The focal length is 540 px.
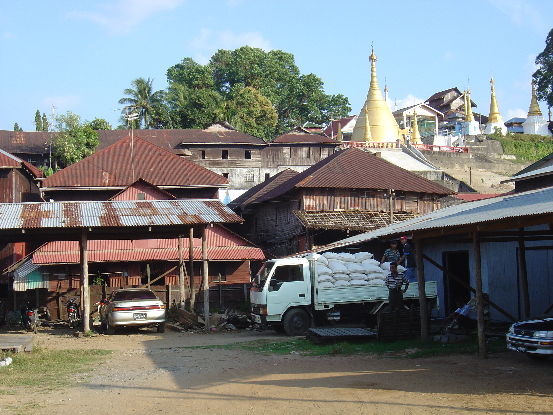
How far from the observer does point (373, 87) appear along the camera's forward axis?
203 feet

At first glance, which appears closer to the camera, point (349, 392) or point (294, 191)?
point (349, 392)

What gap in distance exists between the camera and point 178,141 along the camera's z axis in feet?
154

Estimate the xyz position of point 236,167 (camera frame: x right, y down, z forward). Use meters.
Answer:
(-3.46, -3.42, 46.16)

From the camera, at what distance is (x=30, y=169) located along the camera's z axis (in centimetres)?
3369

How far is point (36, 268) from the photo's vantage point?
81.5 feet

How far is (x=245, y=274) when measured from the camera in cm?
2783

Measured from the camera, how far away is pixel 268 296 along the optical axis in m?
15.4

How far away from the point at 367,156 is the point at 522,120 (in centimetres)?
5684

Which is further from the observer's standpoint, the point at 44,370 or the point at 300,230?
the point at 300,230

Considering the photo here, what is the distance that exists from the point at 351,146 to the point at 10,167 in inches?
1247

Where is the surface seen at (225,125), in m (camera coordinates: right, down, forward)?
(-4.55, -7.36, 48.28)

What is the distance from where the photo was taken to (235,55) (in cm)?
6669

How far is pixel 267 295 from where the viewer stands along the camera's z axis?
15.5 metres

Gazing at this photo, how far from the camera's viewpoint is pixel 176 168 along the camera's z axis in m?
35.9

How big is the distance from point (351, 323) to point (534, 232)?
278 inches

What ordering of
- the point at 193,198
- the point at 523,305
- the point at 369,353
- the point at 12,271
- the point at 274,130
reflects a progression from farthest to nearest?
1. the point at 274,130
2. the point at 193,198
3. the point at 12,271
4. the point at 523,305
5. the point at 369,353

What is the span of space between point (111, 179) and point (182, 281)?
15.8 m

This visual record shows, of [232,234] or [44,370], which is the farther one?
[232,234]

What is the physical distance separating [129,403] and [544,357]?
6.74 metres

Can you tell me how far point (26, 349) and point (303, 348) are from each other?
6.28 metres

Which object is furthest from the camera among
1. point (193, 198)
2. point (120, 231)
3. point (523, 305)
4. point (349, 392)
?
point (193, 198)

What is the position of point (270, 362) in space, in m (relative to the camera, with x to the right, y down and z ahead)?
(-0.12, 3.07, 10.70)
